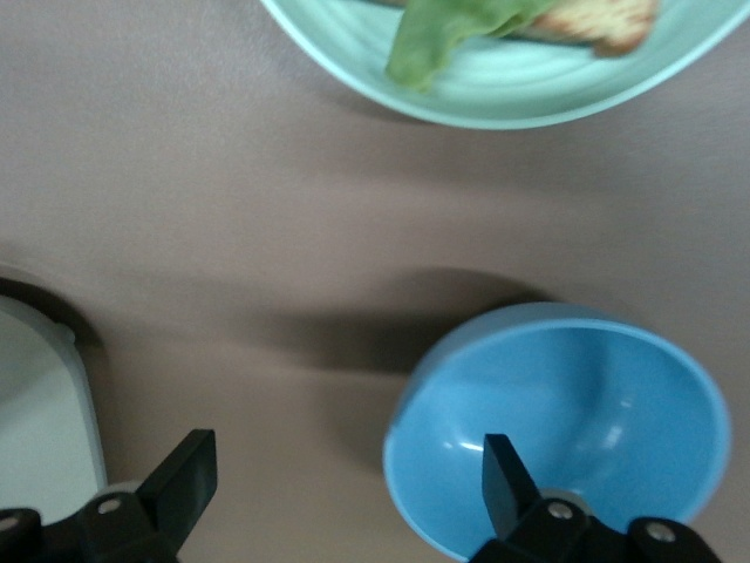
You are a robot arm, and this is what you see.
Q: What is the distance between the camera and the green bowl at (500, 82)? No need to be exact.
A: 17 cm
Q: Where does the blue bowl at (613, 416) sit laterally compared with the fingertips? No need to be exact.
A: right: 13 cm
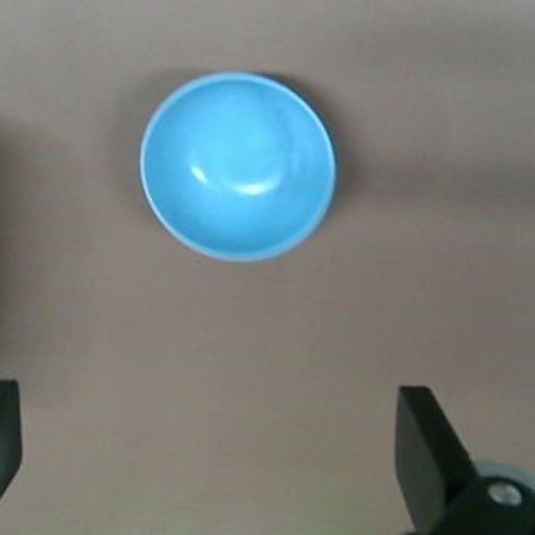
Q: What is the distance between the camera and the blue bowl at (238, 162)? No need to be exact.
A: 48 cm
